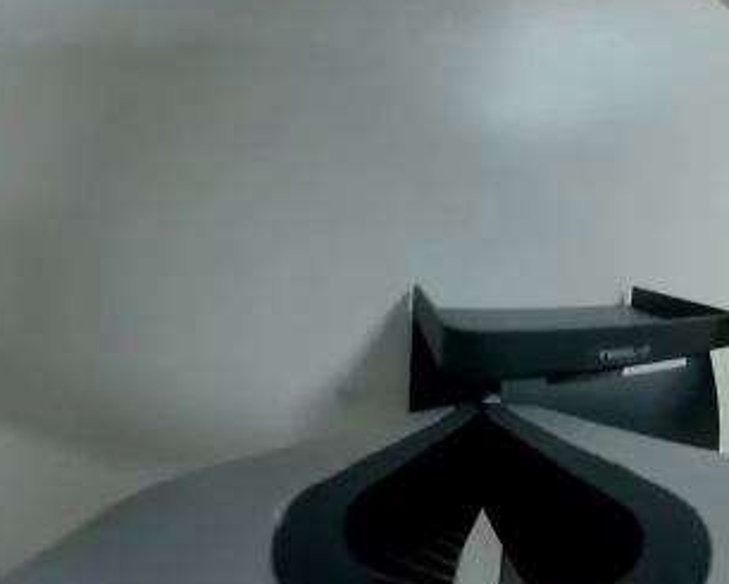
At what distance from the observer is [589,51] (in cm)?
21.3

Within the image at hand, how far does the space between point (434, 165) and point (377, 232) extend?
0.192 feet

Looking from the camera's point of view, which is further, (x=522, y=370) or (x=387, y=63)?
(x=387, y=63)

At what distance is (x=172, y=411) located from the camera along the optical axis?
242 mm

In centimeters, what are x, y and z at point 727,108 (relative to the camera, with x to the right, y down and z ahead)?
(36.7, -18.6, 21.5)

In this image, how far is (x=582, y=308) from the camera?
8.98 inches

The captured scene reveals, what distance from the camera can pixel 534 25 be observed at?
21.1 cm

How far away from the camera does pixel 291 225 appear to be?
22.9 centimetres

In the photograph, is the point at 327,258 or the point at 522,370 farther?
the point at 327,258

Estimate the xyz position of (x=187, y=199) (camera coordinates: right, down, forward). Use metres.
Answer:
(-0.114, -0.055, 0.227)

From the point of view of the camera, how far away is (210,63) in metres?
0.217

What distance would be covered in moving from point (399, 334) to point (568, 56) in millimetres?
253

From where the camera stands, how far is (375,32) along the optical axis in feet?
0.703

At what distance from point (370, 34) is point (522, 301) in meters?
0.218

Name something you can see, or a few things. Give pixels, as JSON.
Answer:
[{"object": "holder", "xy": [565, 339]}]

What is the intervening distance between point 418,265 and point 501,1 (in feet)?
0.716

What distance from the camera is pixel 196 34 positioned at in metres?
0.214
